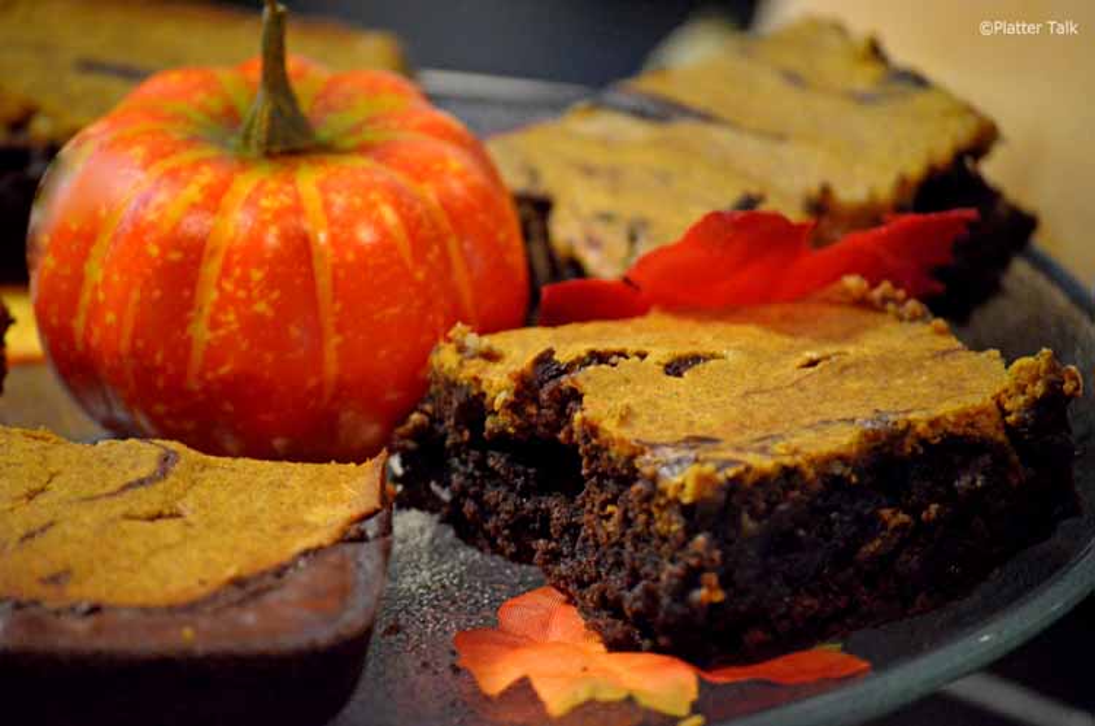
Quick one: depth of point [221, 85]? roughly 25.9 centimeters
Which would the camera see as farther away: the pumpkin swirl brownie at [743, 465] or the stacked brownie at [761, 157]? the stacked brownie
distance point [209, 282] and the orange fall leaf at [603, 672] roughly 7.0 centimeters
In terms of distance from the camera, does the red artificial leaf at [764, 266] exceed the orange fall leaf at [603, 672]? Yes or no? yes
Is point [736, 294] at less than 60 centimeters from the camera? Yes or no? yes
